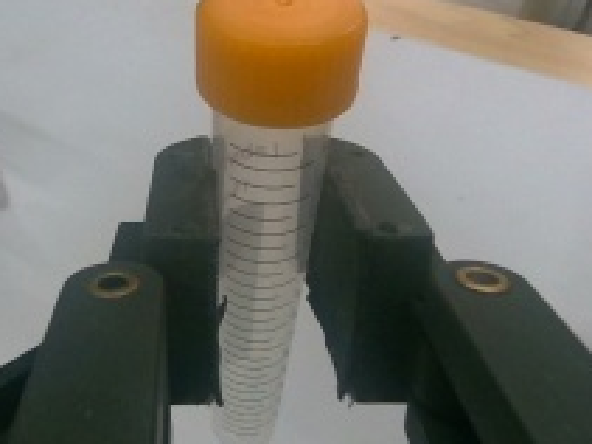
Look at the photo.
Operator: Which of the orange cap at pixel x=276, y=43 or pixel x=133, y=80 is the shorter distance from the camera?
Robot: The orange cap at pixel x=276, y=43.
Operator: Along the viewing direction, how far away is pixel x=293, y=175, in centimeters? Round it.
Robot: 8 cm.
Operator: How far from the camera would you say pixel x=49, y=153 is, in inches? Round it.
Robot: 12 in.
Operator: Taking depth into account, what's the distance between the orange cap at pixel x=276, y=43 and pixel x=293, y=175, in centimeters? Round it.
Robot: 2 cm.
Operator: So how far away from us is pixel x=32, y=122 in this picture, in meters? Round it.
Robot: 0.32 m.
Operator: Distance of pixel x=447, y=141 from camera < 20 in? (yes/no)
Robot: Yes.
